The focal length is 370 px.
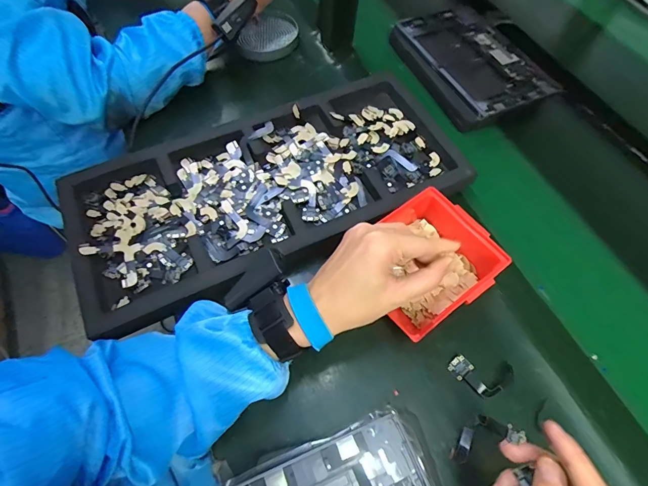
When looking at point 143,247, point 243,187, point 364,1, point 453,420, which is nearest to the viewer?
point 453,420

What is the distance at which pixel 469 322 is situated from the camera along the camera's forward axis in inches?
16.15

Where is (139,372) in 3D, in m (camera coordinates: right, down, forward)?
(-0.165, 0.116, 0.333)

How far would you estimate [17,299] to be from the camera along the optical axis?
122.4 centimetres

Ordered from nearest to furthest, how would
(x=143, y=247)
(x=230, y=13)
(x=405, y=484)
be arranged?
(x=405, y=484) → (x=143, y=247) → (x=230, y=13)

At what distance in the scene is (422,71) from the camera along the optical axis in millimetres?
600

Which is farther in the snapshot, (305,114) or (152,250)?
(305,114)

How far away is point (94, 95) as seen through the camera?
498 mm

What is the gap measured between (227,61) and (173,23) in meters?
0.109

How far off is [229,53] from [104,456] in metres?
0.577

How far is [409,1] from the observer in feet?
3.021

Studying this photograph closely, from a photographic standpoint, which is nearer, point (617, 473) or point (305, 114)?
point (617, 473)

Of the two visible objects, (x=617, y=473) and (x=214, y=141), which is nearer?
(x=617, y=473)

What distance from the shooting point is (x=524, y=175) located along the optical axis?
0.563 meters

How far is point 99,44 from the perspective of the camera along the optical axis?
0.500 m

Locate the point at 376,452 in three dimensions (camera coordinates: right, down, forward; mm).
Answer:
(47, 188, 332)

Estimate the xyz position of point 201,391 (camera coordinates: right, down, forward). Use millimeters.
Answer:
(-99, 121, 303)

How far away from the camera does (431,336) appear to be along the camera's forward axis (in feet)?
1.338

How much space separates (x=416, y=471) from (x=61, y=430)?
0.283 metres

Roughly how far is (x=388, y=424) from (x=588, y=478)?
15.1 cm

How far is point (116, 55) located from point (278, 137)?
9.38 inches

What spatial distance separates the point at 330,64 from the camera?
2.012 feet

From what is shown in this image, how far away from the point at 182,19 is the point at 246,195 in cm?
28.9
